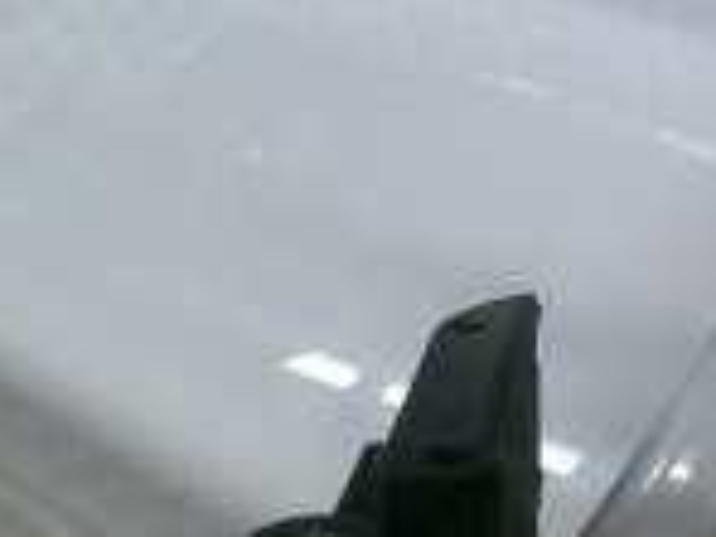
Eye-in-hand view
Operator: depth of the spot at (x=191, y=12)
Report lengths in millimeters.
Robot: 290
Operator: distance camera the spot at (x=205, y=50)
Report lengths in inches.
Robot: 11.0
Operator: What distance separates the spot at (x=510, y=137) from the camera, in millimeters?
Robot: 231
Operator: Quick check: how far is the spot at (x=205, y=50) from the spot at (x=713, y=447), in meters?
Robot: 0.210
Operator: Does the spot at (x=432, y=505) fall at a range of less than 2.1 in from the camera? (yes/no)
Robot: No.
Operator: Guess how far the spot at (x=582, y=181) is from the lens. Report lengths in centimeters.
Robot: 21.7
